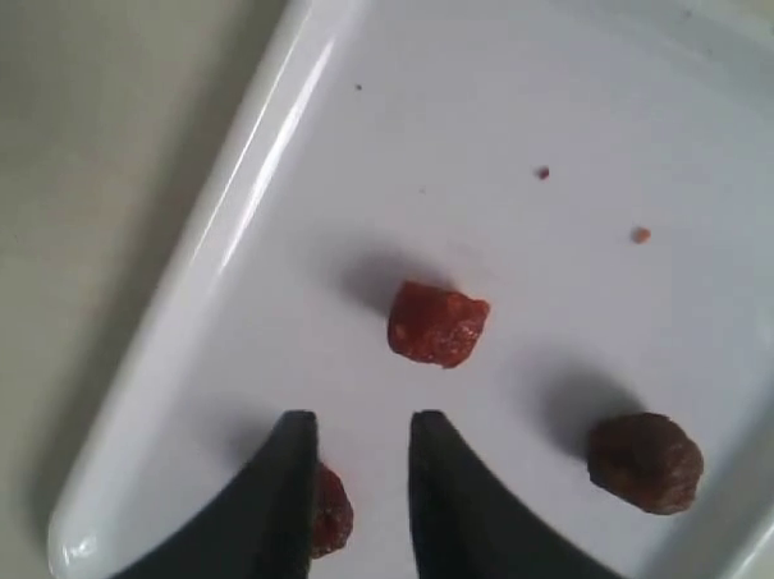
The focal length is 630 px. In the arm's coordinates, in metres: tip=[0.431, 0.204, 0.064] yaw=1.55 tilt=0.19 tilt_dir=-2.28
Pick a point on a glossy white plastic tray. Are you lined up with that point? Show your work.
Glossy white plastic tray: pixel (392, 134)
Where the gripper would land: (389, 342)
Gap right in the image ≈ -0.004 m
Gap up in the image ≈ 0.058 m
Image right, in the arm's axes = (cos(yaw), sin(yaw)) = (cos(1.55), sin(1.55)) = (0.021, 1.000)
Image up, in the arm's axes = (-sin(yaw), cos(yaw)) = (-1.000, 0.021)
Move = gap right · image right + gap up · image up = -0.004 · (0.021, 1.000) + 0.058 · (-1.000, 0.021) = (-0.058, -0.003) m
New position = tip + move = (0.431, 0.204) + (-0.058, -0.003) = (0.373, 0.201) m
Length of the move = √((-0.058)² + (-0.003)²) = 0.058 m
Lined up (within 0.02 m)? 0.058 ≥ 0.02, so no
